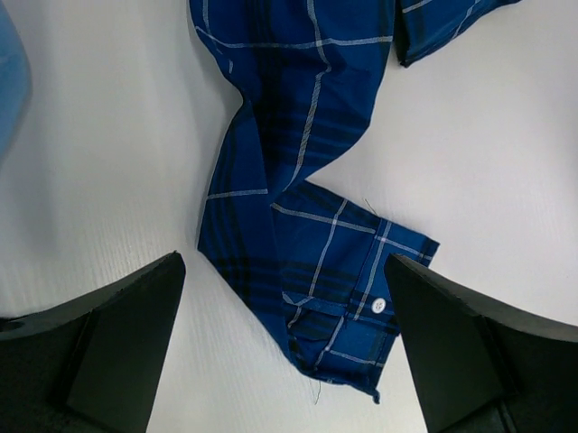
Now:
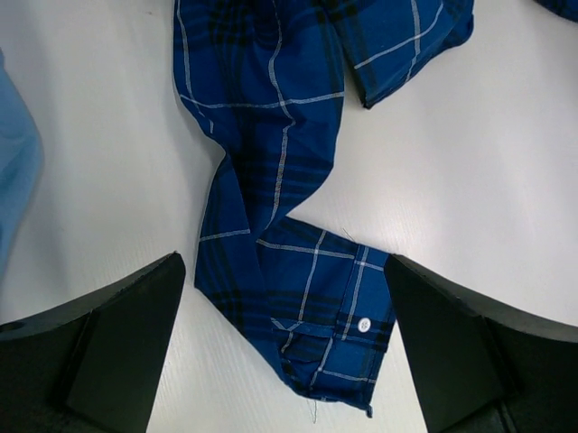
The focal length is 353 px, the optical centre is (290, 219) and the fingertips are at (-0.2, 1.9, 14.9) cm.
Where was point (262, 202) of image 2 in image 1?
[285, 159]
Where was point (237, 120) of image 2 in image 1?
[258, 64]
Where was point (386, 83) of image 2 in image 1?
[434, 36]
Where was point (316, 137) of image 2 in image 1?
[354, 88]
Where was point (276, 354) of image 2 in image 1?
[284, 330]
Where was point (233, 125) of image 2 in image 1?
[254, 70]
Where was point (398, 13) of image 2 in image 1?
out of view
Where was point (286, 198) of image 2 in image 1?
[312, 158]
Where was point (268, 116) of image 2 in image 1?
[299, 60]
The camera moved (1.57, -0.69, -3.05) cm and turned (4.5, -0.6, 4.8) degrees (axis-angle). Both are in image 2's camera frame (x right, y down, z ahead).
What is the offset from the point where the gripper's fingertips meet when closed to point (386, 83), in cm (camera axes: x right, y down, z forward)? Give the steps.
Same point in image 1: (434, 36)
Lens distortion: small
Corrected for the turn = (434, 36) rotated by (-4.5, 0.6, -4.8) degrees = (419, 58)
Shift in x = 419 − 386 = 33 px
Pixels from centre = 419 − 290 = 129 px
Depth = (focal length × move right − pixels from centre × move ahead) / shift = (353 × 1.57 − 129 × (-3.05)) / 33 = (554.21 − (-393.45)) / 33 = 947.66 / 33 = 28.7 cm
Right of the camera ≈ 7.9 cm
Down from the camera ≈ -11.2 cm
From the fingertips = (right, down, depth) − fingertips = (7.9, -11.2, 28.7) − (-0.2, 1.9, 14.9) = (8.1, -13.1, 13.8) cm
Between the fingers? no
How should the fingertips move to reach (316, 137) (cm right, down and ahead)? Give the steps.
Same point in image 1: (354, 88)
Lens distortion: small
Corrected for the turn = (354, 88) rotated by (-4.5, 0.6, -4.8) degrees = (346, 114)
Shift in x = 346 − 316 = 30 px
Pixels from centre = 346 − 290 = 56 px
Depth = (focal length × move right − pixels from centre × move ahead) / shift = (353 × 1.57 − 56 × (-3.05)) / 30 = (554.21 − (-170.8)) / 30 = 725.01 / 30 = 24.2 cm
Right of the camera = (x − centre x) × depth / focal length = (316 − 290) × 24.2 / 353 = 1.8 cm
Down from the camera = (y − centre y) × depth / focal length = (137 − 219) × 24.2 / 353 = -5.6 cm
From the fingertips = (right, down, depth) − fingertips = (1.8, -5.6, 24.2) − (-0.2, 1.9, 14.9) = (2.0, -7.5, 9.3) cm
Between the fingers? no
